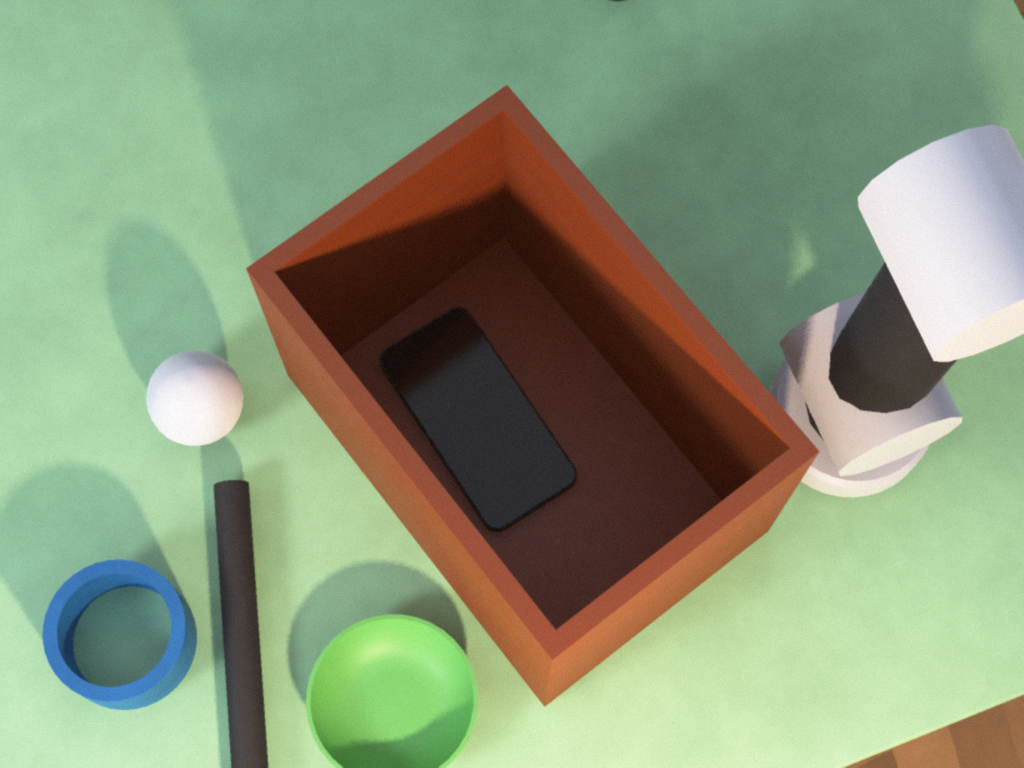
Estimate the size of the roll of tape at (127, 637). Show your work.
True span ≈ 10.2 cm
Edges: (54, 596), (187, 672)
Span in the image = sqrt((187 - 54)^2 + (672 - 596)^2) = 153 px
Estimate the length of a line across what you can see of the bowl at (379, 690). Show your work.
True span ≈ 11.4 cm
Edges: (307, 690), (477, 690)
Span in the image = 477 - 307 = 170 px
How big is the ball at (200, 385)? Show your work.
True span ≈ 6.5 cm
Edges: (173, 440), (215, 355)
Span in the image = sqrt((215 - 173)^2 + (440 - 355)^2) = 95 px
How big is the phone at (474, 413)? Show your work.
True span ≈ 15.7 cm
Edges: (418, 329), (537, 508)
Span in the image = sqrt((537 - 418)^2 + (508 - 329)^2) = 215 px
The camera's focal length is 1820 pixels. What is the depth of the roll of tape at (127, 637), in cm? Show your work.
Distance from the camera = focal length * true span / span in the image = 1820 * 10.2 / 153 = 121.3 cm
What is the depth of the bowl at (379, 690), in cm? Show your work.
Distance from the camera = focal length * true span / span in the image = 1820 * 11.4 / 170 = 122.0 cm
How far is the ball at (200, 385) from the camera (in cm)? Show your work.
Distance from the camera = focal length * true span / span in the image = 1820 * 6.5 / 95 = 124.5 cm
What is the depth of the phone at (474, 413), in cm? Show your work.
Distance from the camera = focal length * true span / span in the image = 1820 * 15.7 / 215 = 132.9 cm
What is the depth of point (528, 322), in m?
1.321
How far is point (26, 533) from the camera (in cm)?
127.7
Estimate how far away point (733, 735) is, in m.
1.238
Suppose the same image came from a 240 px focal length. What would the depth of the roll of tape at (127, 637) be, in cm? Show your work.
Distance from the camera = focal length * true span / span in the image = 240 * 10.2 / 153 = 16.0 cm
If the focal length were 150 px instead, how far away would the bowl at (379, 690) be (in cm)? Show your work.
Distance from the camera = focal length * true span / span in the image = 150 * 11.4 / 170 = 10.1 cm
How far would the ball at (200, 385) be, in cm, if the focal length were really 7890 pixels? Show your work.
Distance from the camera = focal length * true span / span in the image = 7890 * 6.5 / 95 = 539.8 cm
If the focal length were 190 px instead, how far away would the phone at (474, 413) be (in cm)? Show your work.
Distance from the camera = focal length * true span / span in the image = 190 * 15.7 / 215 = 13.9 cm
